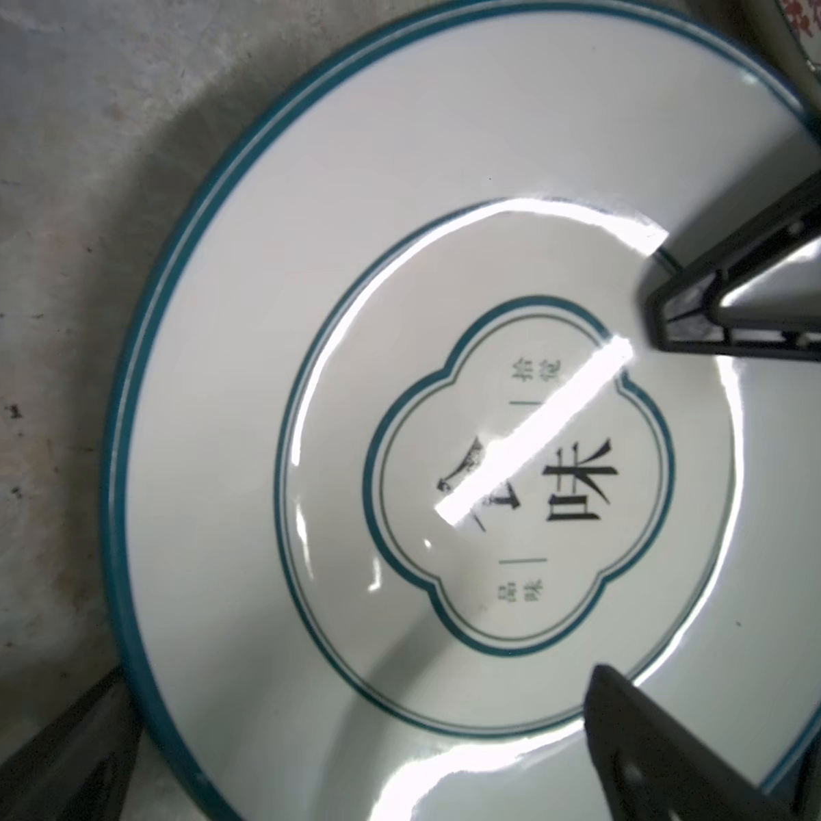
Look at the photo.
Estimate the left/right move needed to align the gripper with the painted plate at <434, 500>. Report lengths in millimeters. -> right 19 mm
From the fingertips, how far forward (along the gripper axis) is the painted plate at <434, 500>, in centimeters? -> 3.5 cm
